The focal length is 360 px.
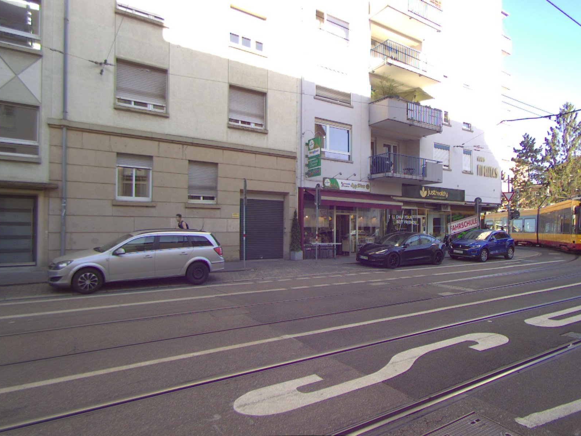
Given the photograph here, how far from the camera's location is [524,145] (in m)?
56.9

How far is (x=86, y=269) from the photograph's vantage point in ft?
29.9

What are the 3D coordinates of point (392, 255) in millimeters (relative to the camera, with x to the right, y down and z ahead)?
(4252, 1499, 14615)

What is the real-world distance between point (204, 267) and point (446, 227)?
19.6 meters

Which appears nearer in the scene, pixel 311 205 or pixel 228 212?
pixel 228 212

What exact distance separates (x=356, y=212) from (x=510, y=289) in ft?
38.1

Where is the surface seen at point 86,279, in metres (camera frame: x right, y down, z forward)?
(-5.00, 1.46, 9.09)

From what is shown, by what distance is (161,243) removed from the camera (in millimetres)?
10104

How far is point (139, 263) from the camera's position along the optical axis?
966 cm

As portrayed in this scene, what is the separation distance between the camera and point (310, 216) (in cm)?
1804

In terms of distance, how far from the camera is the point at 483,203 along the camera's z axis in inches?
968

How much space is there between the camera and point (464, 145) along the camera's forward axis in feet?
76.8

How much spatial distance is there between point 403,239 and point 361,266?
4096 millimetres

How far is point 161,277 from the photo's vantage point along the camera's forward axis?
10934 mm

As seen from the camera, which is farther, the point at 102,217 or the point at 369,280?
the point at 102,217

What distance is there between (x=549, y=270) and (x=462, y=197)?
12.4 m

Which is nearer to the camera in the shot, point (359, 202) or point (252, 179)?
point (252, 179)

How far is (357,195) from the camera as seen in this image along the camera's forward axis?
709 inches

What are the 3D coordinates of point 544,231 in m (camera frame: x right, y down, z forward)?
(19.61, 0.99, 26.44)

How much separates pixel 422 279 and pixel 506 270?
4.00 meters

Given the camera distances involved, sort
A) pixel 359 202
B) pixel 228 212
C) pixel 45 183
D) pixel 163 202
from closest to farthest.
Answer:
pixel 45 183 < pixel 163 202 < pixel 228 212 < pixel 359 202

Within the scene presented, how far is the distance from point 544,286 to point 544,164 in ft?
191

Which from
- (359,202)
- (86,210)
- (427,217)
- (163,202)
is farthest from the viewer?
(427,217)
